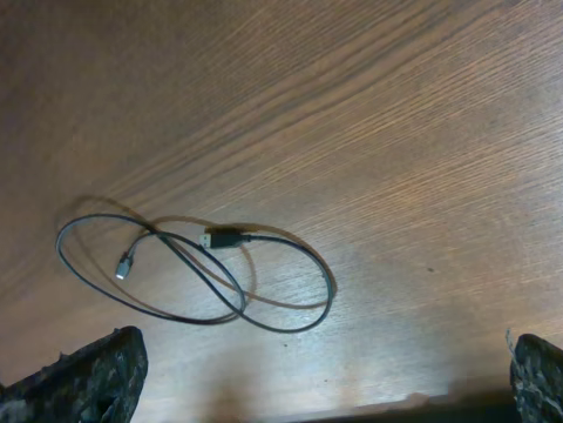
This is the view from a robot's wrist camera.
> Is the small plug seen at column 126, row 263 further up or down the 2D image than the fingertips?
up
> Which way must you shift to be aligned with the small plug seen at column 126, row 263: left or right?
left
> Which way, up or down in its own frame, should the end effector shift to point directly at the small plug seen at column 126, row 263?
down
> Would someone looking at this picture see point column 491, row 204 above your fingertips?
yes
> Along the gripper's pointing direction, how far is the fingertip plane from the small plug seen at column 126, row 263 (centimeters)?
24.7 cm
